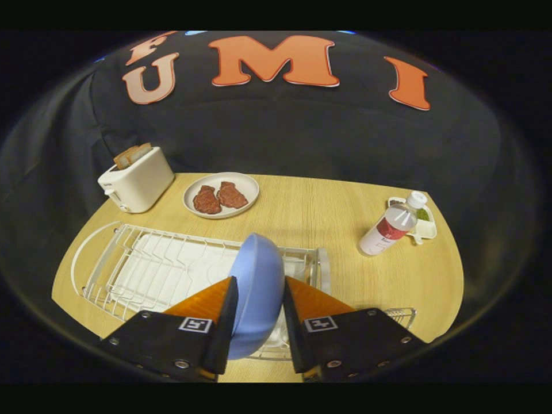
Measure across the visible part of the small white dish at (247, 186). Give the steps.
Actual size ≈ 19.5 cm
Opposite edges: (183, 200), (259, 190)
Size in pixels = √((259 - 183)² + (200 - 190)²) = 77 px
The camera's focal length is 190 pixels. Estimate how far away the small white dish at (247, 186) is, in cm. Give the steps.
Distance = focal length · actual size / size in pixels = 190 · 19.5 / 77 = 48.1 cm
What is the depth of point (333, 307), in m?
0.088
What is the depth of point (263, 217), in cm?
42.7
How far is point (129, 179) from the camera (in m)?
0.365
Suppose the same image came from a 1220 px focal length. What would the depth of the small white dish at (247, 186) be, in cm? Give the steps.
Distance = focal length · actual size / size in pixels = 1220 · 19.5 / 77 = 309.0 cm
